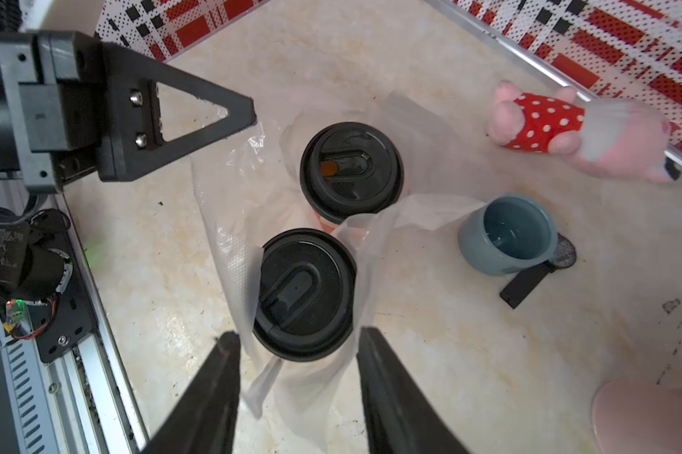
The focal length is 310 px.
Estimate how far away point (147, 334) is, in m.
0.39
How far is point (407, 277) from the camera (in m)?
0.39
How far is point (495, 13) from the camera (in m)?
0.55
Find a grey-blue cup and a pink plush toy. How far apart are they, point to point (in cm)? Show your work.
Grey-blue cup: at (507, 235), depth ≈ 38.0 cm
Pink plush toy: at (611, 136), depth ≈ 35.2 cm
Offset across the image ≈ 14.9 cm
Depth offset = 38.0 − 35.2 = 2.8 cm
Straight-line distance = √(offset across the image² + depth offset²) = √(14.9² + 2.8²) = 15.2 cm
